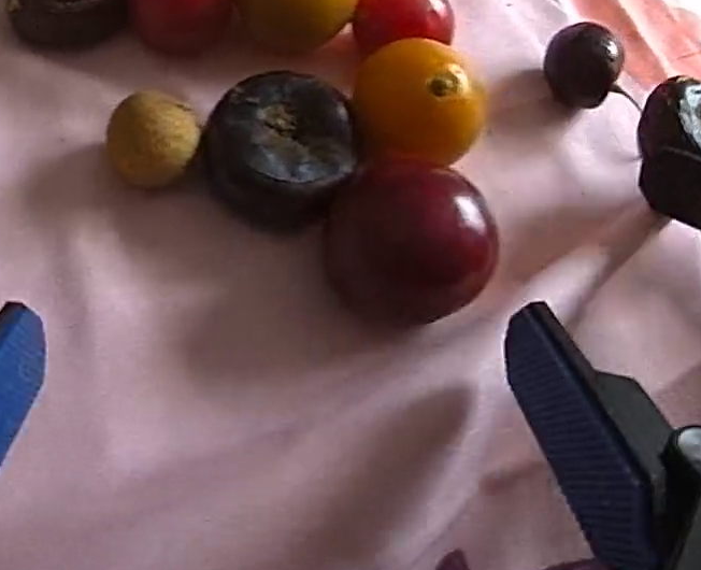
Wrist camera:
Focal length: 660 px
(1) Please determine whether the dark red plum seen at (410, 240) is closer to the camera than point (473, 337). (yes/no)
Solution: yes
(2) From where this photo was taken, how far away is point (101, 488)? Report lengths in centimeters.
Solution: Its depth is about 13.0 centimeters.
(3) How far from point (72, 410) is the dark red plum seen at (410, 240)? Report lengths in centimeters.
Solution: Around 8.2 centimeters, point to point.
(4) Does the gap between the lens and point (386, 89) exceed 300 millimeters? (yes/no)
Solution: no
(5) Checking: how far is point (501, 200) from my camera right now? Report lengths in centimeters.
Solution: I'd say 18.6 centimeters.
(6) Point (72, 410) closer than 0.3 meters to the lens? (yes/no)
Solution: yes
